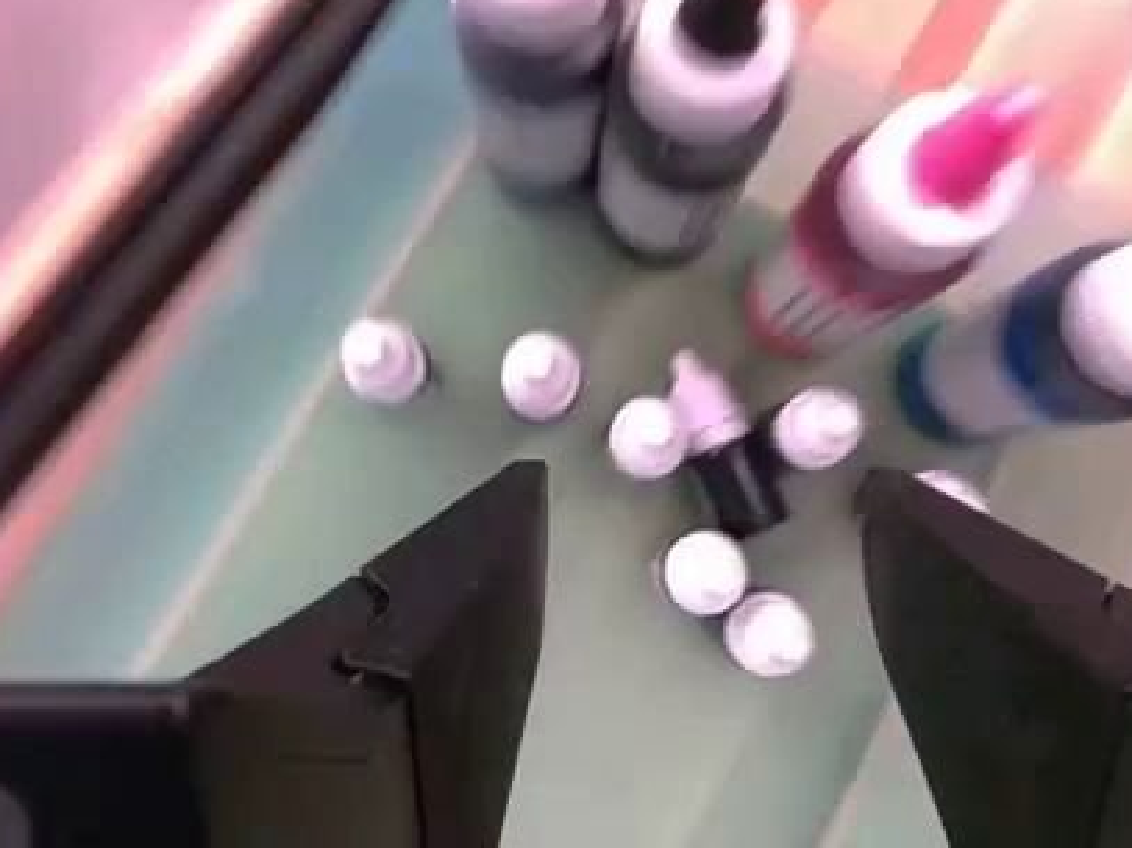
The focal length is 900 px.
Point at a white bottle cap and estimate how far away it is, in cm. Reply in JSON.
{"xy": [766, 629], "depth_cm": 19.3}
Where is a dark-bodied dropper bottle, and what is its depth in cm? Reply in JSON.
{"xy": [699, 93], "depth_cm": 16.0}
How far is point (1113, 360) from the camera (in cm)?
15.3
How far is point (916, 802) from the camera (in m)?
0.23
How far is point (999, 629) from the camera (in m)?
0.07
